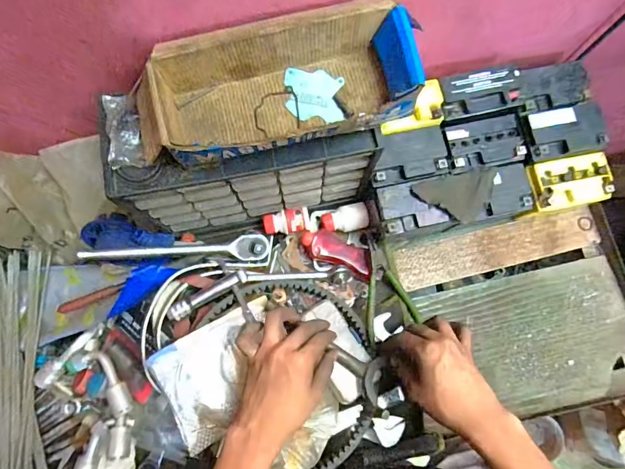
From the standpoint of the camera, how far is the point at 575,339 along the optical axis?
59.2 cm

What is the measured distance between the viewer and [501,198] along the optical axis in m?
0.544

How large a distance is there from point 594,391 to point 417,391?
1.094 ft

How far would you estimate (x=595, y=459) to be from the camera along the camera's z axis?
119.9cm

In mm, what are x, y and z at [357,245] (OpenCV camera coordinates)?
(70, 17, 607)

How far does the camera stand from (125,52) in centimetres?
41.4

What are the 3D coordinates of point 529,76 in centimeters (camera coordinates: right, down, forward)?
(30.4, -22.2, 54.5)

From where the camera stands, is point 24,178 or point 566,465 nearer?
point 24,178

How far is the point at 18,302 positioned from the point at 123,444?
0.253 meters

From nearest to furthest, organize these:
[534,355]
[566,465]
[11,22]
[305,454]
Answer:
1. [11,22]
2. [305,454]
3. [534,355]
4. [566,465]

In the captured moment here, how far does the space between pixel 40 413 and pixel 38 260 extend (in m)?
0.211

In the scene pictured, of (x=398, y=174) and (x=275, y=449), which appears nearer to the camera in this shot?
(x=275, y=449)

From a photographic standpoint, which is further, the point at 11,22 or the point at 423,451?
the point at 423,451

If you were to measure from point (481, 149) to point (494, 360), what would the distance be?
0.312m

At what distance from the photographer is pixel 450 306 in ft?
1.953

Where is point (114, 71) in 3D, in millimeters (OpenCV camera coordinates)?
(-221, -182, 433)

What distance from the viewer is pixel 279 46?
15.66 inches

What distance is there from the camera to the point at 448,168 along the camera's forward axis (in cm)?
53.7

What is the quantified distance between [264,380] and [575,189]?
1.630ft

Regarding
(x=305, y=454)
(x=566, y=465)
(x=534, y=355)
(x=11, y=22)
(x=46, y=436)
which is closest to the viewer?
(x=11, y=22)

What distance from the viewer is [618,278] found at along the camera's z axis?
0.607 m

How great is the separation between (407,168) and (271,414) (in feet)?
1.147

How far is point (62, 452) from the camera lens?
525mm
